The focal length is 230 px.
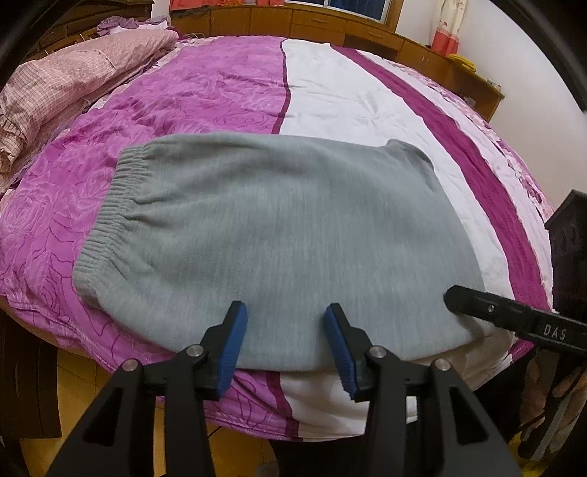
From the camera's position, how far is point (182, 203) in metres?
0.137

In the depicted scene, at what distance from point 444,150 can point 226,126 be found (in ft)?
1.141

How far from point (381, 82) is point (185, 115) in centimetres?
57.5

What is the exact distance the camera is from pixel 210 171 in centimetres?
14.4

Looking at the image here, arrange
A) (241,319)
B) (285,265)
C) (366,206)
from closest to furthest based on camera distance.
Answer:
(241,319)
(285,265)
(366,206)

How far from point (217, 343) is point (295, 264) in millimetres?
67

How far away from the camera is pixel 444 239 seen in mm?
156

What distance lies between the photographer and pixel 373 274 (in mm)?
134

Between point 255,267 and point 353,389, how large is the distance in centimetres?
8.4

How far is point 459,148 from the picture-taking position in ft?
1.023

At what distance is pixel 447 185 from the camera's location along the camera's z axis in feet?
0.755

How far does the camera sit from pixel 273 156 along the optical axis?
0.502 feet

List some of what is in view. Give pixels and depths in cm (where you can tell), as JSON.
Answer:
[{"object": "bed", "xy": [367, 102], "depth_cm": 34.1}, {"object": "pink checked quilt", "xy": [62, 87]}, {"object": "wooden floor", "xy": [73, 385]}]

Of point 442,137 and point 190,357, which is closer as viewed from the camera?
point 190,357

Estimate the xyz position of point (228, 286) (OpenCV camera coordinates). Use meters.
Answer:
(-0.031, 0.020, 0.121)

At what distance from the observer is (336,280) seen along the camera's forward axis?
0.130 metres

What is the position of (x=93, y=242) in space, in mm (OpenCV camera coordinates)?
(-125, -6, 108)

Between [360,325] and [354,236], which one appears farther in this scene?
[354,236]
